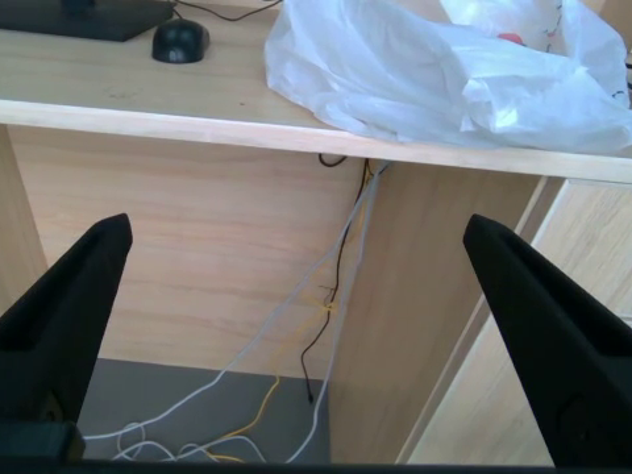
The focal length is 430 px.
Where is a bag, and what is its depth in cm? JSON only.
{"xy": [443, 66], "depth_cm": 24.2}
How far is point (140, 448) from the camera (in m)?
1.092
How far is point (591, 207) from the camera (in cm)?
32.8
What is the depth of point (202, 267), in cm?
105.6
